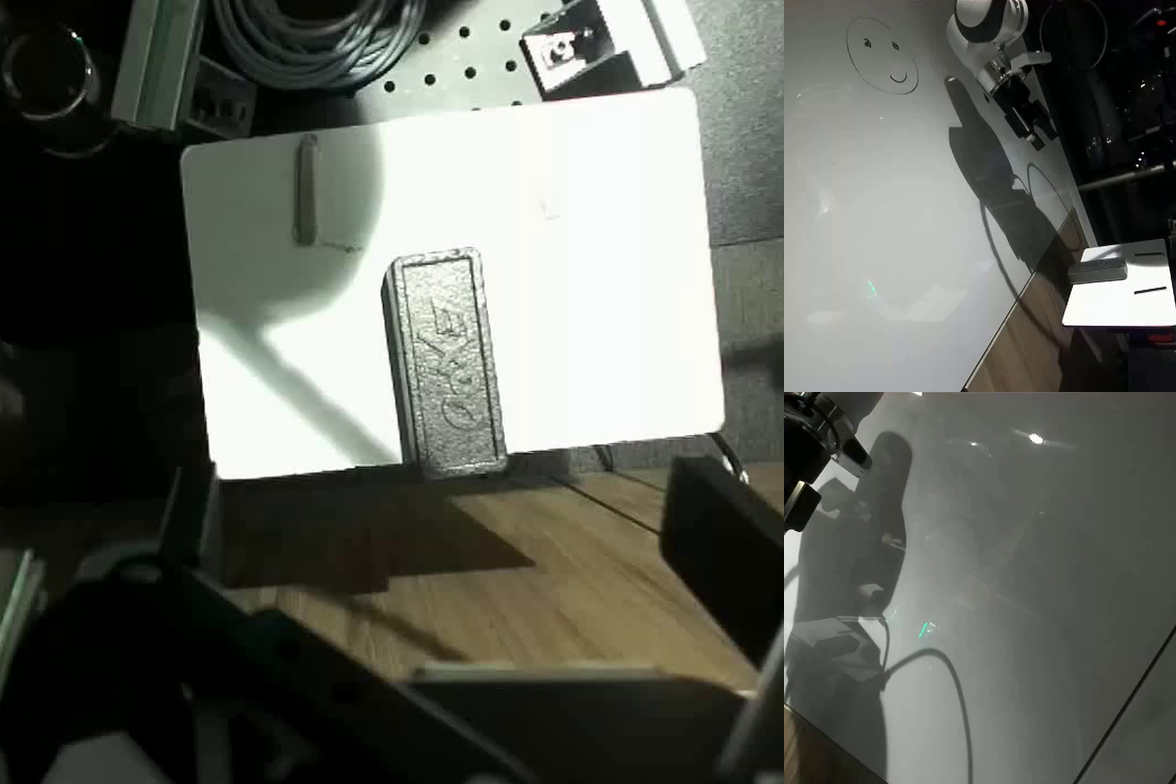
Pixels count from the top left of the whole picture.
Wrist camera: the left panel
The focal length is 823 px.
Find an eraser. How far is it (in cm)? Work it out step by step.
Pixel: (449, 364)
Edges: (428, 253), (456, 475)
Size in pixels = √((456 - 428)² + (475 - 253)²) = 224 px
True size ≈ 12.8 cm
Depth = focal length · true size / size in pixels = 823 · 12.8 / 224 = 47.0 cm
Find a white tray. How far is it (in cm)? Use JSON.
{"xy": [614, 360], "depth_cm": 47.3}
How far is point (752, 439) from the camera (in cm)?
134.3
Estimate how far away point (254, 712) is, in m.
0.09
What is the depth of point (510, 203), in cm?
47.9
